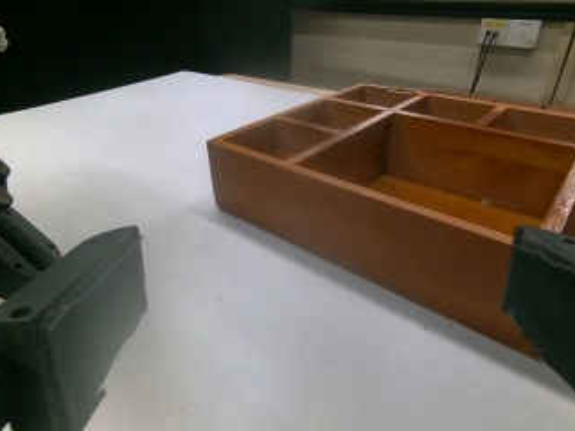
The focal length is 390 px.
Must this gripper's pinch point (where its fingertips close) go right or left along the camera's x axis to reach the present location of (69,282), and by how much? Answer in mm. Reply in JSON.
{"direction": "left", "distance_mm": 45}

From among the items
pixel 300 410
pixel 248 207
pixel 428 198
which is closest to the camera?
pixel 300 410

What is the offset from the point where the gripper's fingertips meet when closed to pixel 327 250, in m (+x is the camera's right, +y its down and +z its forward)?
(0.014, 0.011, 0.109)

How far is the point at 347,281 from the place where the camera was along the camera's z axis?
210 mm

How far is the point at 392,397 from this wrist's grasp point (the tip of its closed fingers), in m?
0.08

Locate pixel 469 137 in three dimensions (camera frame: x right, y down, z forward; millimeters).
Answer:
(123, -53, 263)

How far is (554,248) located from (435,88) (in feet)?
4.93

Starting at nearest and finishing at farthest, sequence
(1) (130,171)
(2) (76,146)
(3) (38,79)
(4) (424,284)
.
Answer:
(4) (424,284)
(1) (130,171)
(2) (76,146)
(3) (38,79)

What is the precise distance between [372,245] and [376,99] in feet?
0.70

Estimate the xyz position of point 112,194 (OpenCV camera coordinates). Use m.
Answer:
(-0.136, -0.016, 0.302)

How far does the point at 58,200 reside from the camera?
11.71 inches

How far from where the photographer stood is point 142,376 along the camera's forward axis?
0.540 feet

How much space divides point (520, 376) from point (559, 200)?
0.264 ft

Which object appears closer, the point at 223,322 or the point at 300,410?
the point at 300,410

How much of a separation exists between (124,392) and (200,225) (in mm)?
123

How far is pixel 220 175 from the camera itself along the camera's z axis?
0.26 m

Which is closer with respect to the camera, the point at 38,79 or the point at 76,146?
the point at 76,146

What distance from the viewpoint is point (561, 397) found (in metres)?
0.15

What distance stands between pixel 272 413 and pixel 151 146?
30.7 cm

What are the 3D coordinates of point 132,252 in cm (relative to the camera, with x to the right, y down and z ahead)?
(-3.3, 0.8, 8.1)

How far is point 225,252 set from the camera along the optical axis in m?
0.24

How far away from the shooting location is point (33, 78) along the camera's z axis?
72.7cm

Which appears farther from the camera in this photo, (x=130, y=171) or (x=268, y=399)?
(x=130, y=171)

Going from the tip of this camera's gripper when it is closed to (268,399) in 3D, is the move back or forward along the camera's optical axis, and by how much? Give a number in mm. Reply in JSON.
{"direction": "forward", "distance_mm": 41}

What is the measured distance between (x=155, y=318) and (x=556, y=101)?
1463mm

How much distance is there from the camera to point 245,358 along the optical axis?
171 mm

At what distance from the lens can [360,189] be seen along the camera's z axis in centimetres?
19.1
